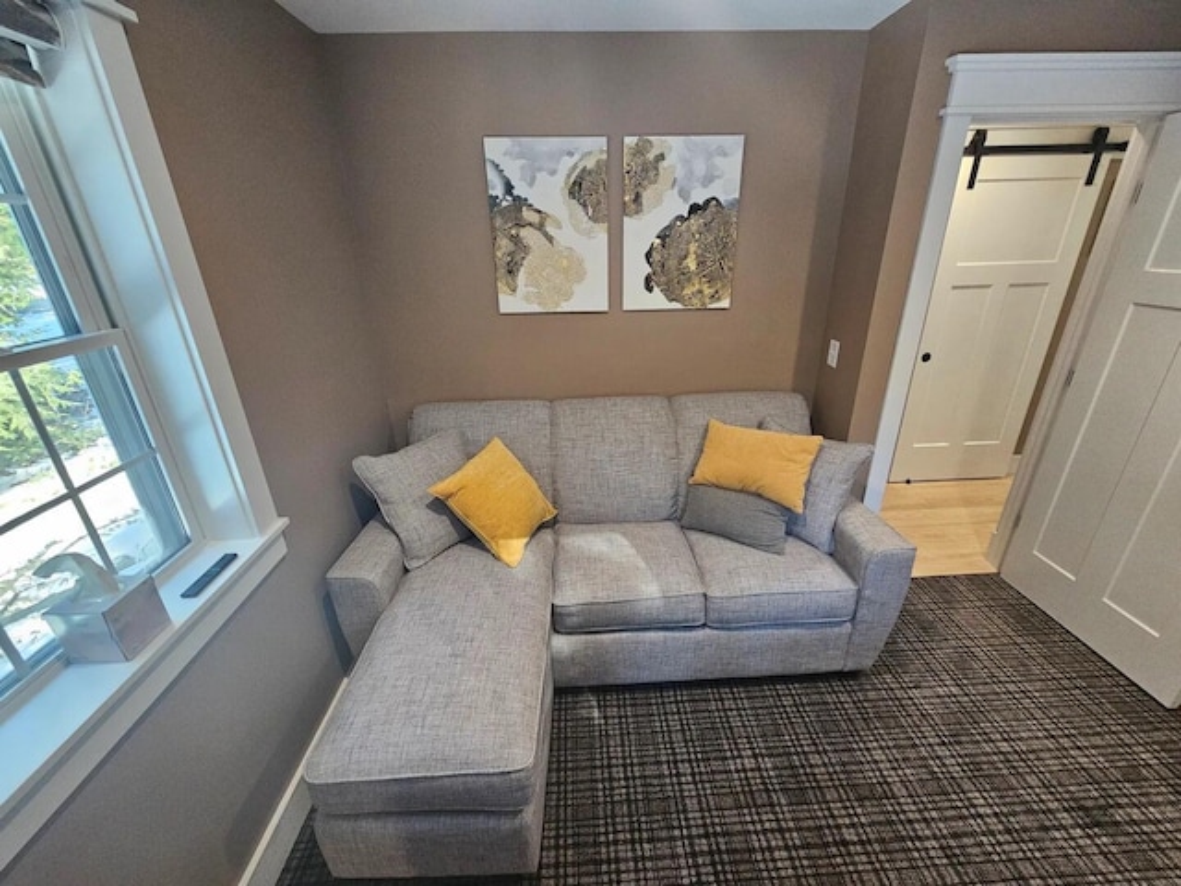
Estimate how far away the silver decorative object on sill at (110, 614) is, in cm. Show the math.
Opposite edges: (42, 616), (169, 616)
Real span ≈ 25.3 cm
Apparent span = 169 − 42 = 127 px
Focal length ≈ 480 px
Depth = focal length × real span / apparent span = 480 × 25.3 / 127 = 95.6 cm
